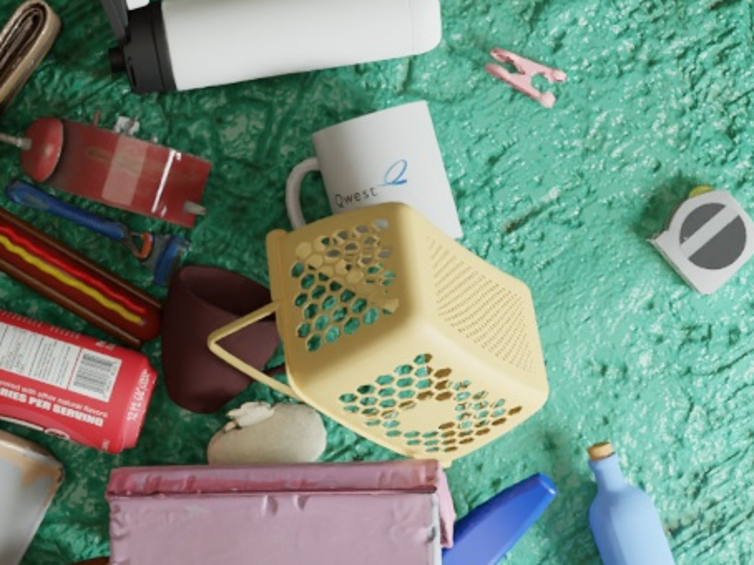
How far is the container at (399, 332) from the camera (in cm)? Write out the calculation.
Edge pixels: (265, 239), (541, 407)
True size ≈ 21.5 cm
Apparent size = √((541 - 265)² + (407 - 239)²) = 323 px
Focal length ≈ 1520 px
Distance from the camera = focal length · true size / apparent size = 1520 · 21.5 / 323 = 101.2 cm
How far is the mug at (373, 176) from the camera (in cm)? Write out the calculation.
Edge pixels: (284, 193), (452, 193)
True size ≈ 11.8 cm
Apparent size = 452 - 284 = 168 px
Distance from the camera = focal length · true size / apparent size = 1520 · 11.8 / 168 = 106.8 cm
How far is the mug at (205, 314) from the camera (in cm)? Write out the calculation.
Edge pixels: (212, 265), (212, 413)
True size ≈ 10.5 cm
Apparent size = 413 - 265 = 148 px
Distance from the camera = focal length · true size / apparent size = 1520 · 10.5 / 148 = 107.8 cm
